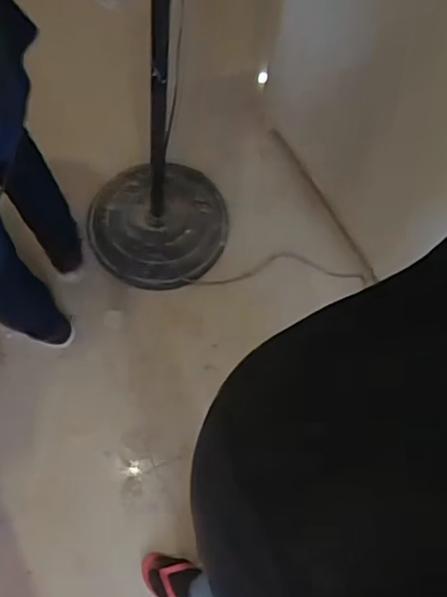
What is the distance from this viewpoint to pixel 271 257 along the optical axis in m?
1.685

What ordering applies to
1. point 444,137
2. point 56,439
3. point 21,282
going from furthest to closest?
point 444,137 → point 56,439 → point 21,282

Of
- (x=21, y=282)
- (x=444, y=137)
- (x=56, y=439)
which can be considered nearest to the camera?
(x=21, y=282)

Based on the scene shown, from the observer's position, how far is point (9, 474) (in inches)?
53.67

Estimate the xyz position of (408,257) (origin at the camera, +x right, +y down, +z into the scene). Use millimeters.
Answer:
(541, -109, 1796)

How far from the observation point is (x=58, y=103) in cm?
179.6

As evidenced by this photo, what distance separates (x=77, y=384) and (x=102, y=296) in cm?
25.4

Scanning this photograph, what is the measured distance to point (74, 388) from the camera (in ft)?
4.824

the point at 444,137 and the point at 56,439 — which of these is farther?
the point at 444,137

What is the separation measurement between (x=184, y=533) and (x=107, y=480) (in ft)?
0.788

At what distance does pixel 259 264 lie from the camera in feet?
5.487

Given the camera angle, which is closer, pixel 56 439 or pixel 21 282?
pixel 21 282

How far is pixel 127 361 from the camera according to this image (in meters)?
1.526

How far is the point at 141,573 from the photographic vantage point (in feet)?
4.240

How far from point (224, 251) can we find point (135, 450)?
0.624 metres

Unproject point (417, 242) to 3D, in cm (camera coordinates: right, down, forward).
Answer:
(56.0, -15.2, 178.3)

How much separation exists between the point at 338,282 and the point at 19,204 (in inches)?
35.53

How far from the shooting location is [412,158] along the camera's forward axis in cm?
166.1

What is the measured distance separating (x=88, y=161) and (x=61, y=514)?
1.171 meters

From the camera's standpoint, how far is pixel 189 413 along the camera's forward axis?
1.482 metres

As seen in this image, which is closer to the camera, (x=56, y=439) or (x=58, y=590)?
(x=58, y=590)

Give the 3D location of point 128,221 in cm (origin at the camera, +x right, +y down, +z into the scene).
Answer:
(-28.7, -21.6, 163.6)

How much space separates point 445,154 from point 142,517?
4.062ft
